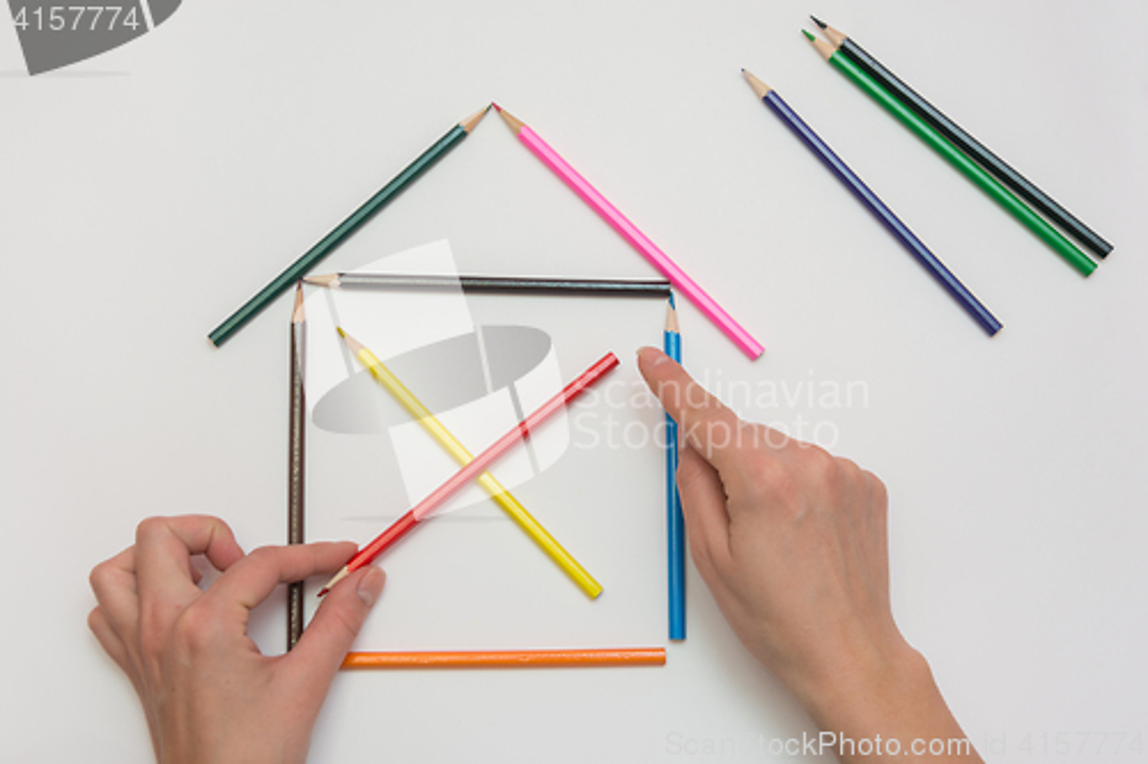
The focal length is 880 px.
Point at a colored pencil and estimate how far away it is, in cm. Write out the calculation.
Location: (490, 283)
Endpoints: (306, 278), (669, 287)
Span in the image = √((669 − 306)² + (287 − 278)²) = 363 px
Real span ≈ 17.6 cm
Depth = focal length × real span ÷ span in the image = 880 × 17.6 ÷ 363 = 42.7 cm
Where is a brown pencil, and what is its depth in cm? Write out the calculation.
Location: (297, 462)
Endpoints: (292, 645), (301, 283)
Span in the image = √((301 − 292)² + (645 − 283)²) = 362 px
Real span ≈ 17.0 cm
Depth = focal length × real span ÷ span in the image = 880 × 17.0 ÷ 362 = 41.3 cm
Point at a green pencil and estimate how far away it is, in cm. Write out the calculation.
Location: (956, 159)
Endpoints: (804, 33), (1091, 271)
Span in the image = √((1091 − 804)² + (271 − 33)²) = 373 px
Real span ≈ 18.7 cm
Depth = focal length × real span ÷ span in the image = 880 × 18.7 ÷ 373 = 44.1 cm
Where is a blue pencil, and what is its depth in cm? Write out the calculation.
Location: (676, 501)
Endpoints: (671, 294), (676, 638)
Span in the image = √((676 − 671)² + (638 − 294)²) = 344 px
Real span ≈ 16.0 cm
Depth = focal length × real span ÷ span in the image = 880 × 16.0 ÷ 344 = 40.9 cm
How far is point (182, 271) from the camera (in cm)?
43.2
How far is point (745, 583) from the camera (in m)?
0.365
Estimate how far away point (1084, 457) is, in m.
0.432
